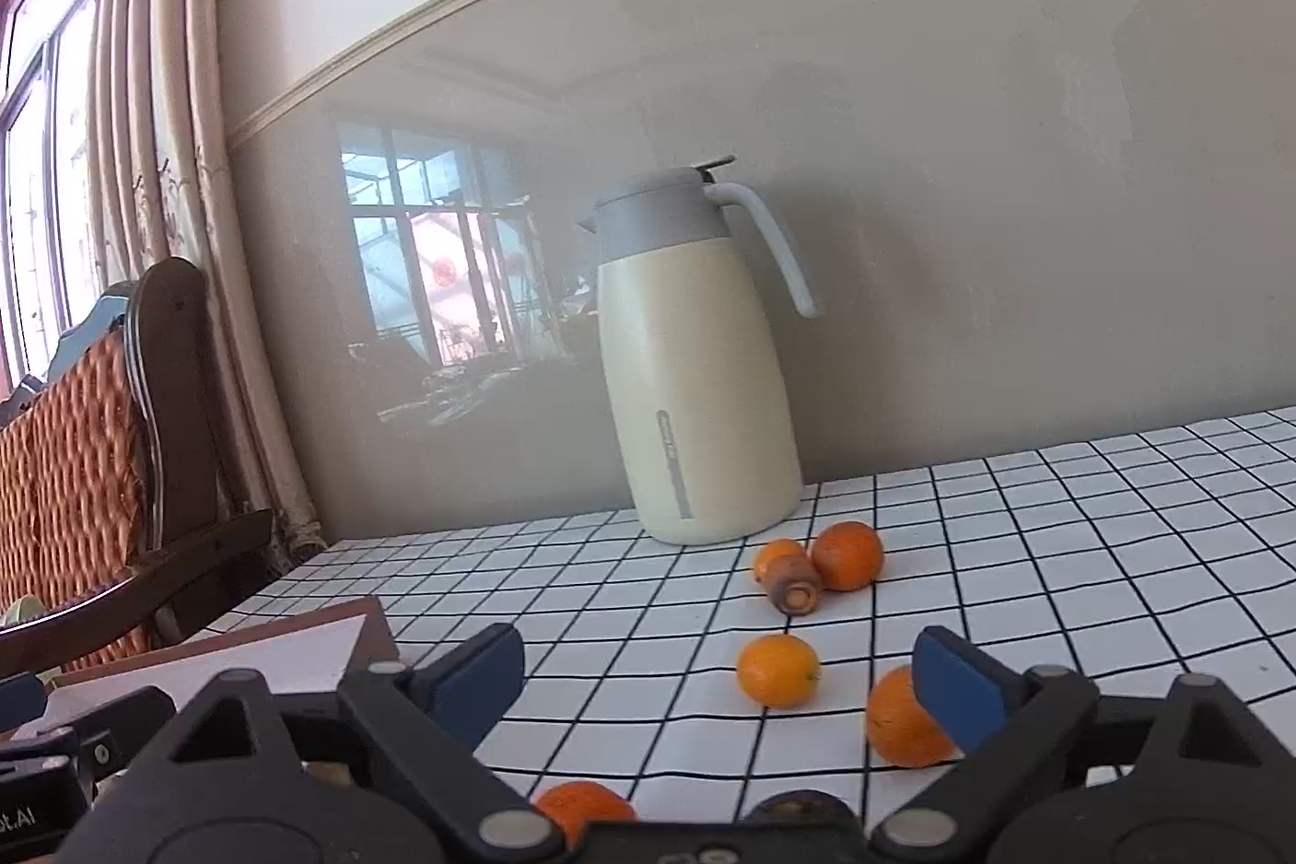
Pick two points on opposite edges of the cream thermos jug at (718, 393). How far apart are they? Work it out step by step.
True size ≈ 26.9 cm
Edges: (684, 167), (740, 535)
Apparent size = √((740 - 684)² + (535 - 167)²) = 372 px
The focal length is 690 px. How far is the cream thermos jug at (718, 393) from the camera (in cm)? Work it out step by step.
Distance from the camera = focal length · true size / apparent size = 690 · 26.9 / 372 = 49.9 cm
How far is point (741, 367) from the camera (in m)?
0.484
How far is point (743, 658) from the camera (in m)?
0.300
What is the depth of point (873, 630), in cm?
34.4
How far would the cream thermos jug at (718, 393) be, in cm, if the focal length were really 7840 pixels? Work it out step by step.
Distance from the camera = focal length · true size / apparent size = 7840 · 26.9 / 372 = 566.9 cm
